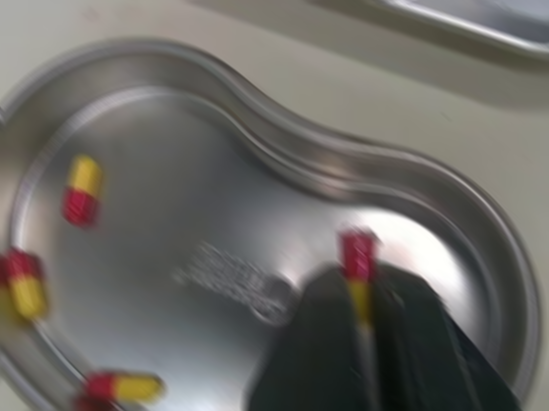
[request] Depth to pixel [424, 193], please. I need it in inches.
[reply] 5.6
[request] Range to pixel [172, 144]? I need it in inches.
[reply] 6.8
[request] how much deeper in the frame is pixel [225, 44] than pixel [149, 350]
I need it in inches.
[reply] 1.3
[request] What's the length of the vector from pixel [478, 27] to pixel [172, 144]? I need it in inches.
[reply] 4.0
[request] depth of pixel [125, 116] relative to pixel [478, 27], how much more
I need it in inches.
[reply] 1.1
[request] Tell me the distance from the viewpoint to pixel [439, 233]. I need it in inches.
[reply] 5.8
